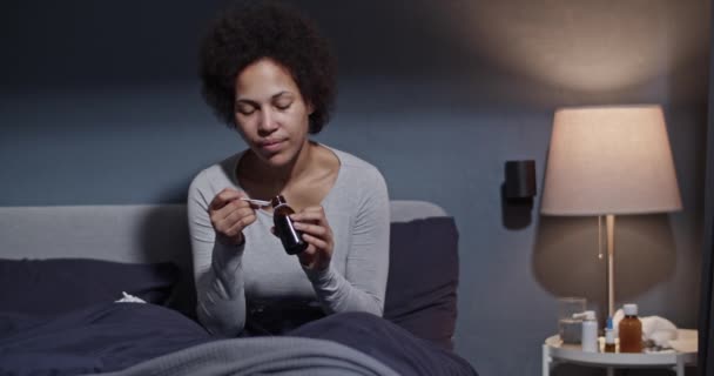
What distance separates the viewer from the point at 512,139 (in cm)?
287

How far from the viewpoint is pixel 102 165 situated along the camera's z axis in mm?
3064

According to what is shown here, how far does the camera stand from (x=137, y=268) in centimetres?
274

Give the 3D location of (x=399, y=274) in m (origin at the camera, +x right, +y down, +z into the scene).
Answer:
(0.12, 0.24, 2.56)

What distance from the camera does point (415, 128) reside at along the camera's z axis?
9.56 ft

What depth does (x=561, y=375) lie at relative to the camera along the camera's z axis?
2.88m

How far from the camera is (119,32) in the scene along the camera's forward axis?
3039 millimetres

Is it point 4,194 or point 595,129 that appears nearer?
point 595,129

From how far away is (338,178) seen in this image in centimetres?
235

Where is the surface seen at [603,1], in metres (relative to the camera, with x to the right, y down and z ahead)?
(0.75, -0.56, 2.82)

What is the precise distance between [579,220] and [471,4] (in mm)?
745

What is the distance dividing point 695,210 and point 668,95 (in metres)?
0.36

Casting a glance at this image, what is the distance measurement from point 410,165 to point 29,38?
4.39 feet

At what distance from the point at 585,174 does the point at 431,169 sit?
536 millimetres

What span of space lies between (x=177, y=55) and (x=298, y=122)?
993mm

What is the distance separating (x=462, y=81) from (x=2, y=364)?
1.70 m

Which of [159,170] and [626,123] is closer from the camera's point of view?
[626,123]

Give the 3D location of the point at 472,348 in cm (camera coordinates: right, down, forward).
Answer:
(36, 50, 292)

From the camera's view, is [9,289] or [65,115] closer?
[9,289]

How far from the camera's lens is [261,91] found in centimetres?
217

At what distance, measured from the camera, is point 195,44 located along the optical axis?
302cm
